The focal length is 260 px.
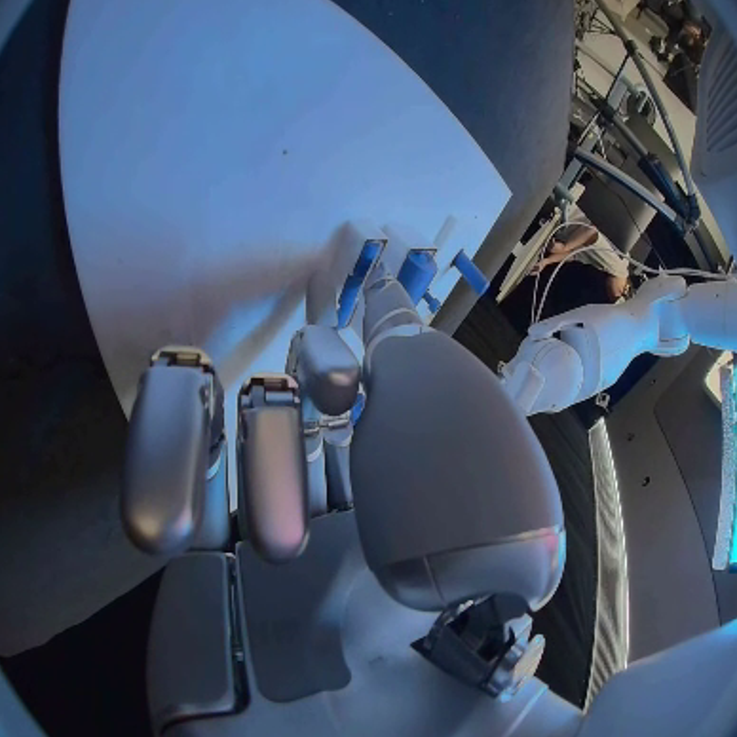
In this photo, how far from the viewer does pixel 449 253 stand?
0.784 ft

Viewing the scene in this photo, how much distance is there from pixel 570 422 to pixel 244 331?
3.030 metres

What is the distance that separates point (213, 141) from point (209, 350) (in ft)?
0.241

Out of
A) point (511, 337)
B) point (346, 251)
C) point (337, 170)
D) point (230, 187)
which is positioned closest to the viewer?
point (230, 187)

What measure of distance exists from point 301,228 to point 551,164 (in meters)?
0.512

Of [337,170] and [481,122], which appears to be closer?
[337,170]

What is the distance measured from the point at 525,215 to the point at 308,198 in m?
0.547

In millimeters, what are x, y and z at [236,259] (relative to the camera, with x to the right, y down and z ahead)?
(-50, -33, 86)

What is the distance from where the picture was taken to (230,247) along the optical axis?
81 millimetres

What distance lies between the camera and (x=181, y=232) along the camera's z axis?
0.206 ft

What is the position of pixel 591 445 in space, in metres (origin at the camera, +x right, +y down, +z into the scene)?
(2.437, 0.690, 2.144)

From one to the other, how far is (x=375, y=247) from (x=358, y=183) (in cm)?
2.8

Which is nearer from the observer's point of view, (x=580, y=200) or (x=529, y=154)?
(x=529, y=154)

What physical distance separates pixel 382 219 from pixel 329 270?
0.127 feet

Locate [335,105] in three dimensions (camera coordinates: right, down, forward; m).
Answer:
(-0.011, -0.073, 0.071)

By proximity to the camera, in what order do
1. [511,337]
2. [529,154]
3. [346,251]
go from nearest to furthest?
[346,251] < [529,154] < [511,337]

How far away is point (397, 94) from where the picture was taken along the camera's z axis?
82 millimetres

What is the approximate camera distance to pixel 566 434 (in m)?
2.072

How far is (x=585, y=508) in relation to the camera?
1.752 m

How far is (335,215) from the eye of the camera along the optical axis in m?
0.109

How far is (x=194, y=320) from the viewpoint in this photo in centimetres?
8.7

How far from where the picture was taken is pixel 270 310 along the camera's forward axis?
120 mm
